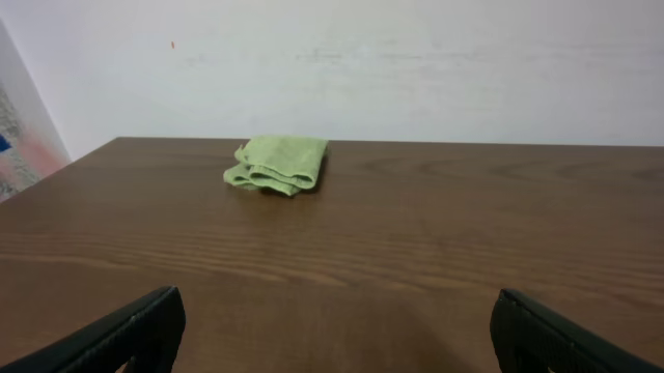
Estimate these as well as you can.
Prompt: Could you estimate how far pixel <155, 28> is from the camera?
a) 104.0 cm b) 300.5 cm c) 176.8 cm d) 61.2 cm
Response: d)

Prompt: Tell me the distance from the viewpoint to pixel <611, 293>.
a) 54.4 cm b) 98.1 cm c) 16.7 cm d) 30.2 cm
Response: d)

Prompt: Estimate the distance between the camera and pixel <468, 42>.
a) 112.2 cm b) 54.4 cm
Response: b)

Prompt: the depth at pixel <359, 296>?
a) 16.3 cm b) 31.3 cm c) 8.5 cm
Response: b)

Prompt: Please report the distance between the lens and pixel <397, 105>.
a) 61.2 cm b) 111.2 cm
Response: a)

